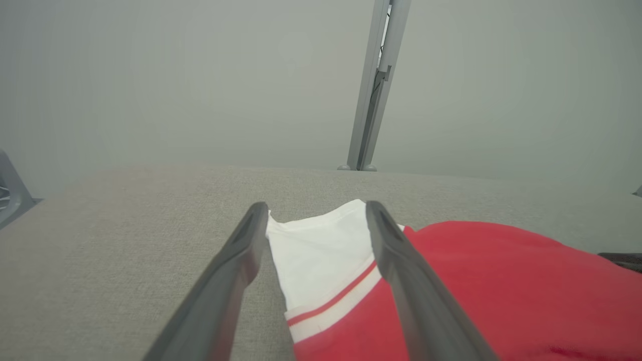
[request] Which is nearest the camera out of the grey upright post located at (374, 84) and the surface at (69, 242)?
[reply] Pretty sure it's the surface at (69, 242).
[request] Which is nearest the camera out of the surface at (408, 63) and the white sleeve located at (321, 250)?
[reply] Pretty sure it's the white sleeve located at (321, 250).
[request] Which is nearest the camera out of the surface at (545, 319) and the surface at (540, 57)?
[reply] Pretty sure it's the surface at (545, 319).
